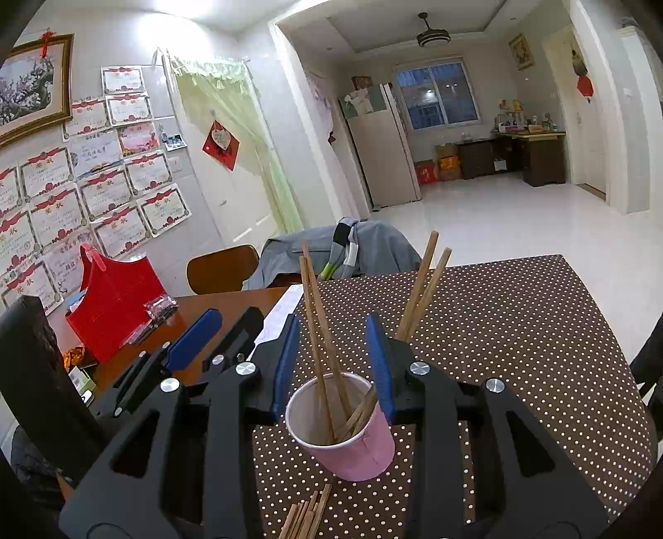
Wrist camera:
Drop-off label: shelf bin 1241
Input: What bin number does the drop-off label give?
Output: The label gives shelf bin 1241.
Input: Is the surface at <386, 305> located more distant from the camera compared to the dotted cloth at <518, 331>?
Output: yes
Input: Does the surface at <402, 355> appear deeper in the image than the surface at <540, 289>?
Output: no
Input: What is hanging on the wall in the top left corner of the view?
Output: A framed picture
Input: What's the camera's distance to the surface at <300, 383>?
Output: The camera is 0.350 m from the surface at <300, 383>.
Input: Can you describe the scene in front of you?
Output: I'm looking at an indoor room with a table in front of me, where my two blue-tipped grippers are on either side of a cup holding wooden sticks. Certificates cover the wall on the left, next to a doorway with a green curtain. Farther back, a bright tiled area leads to a fridge, a window and some dark cabinets.
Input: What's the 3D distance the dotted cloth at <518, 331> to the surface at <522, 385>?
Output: My estimate is 0.096 m.
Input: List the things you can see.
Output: I can see a cup, wooden sticks, a polka-dot tablecloth, a red bag, certificates, a framed picture, a chair, a grey jacket, a green curtain, a fridge, a window and dark cabinets.
